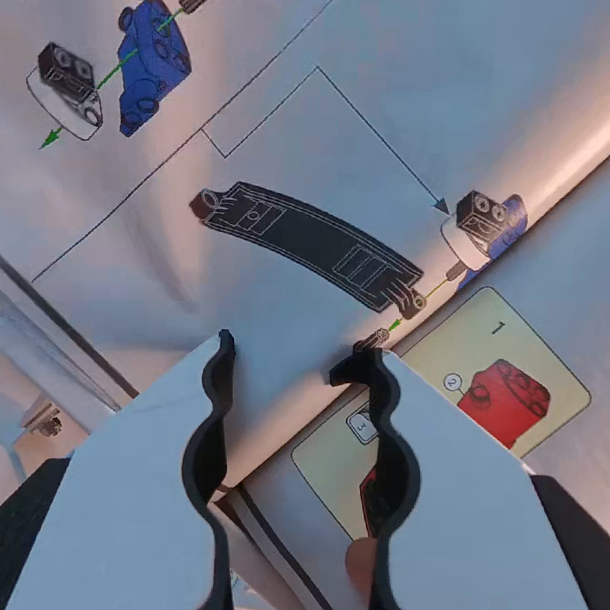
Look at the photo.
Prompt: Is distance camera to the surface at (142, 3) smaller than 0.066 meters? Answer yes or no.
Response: no

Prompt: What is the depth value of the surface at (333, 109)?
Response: 0.142 meters

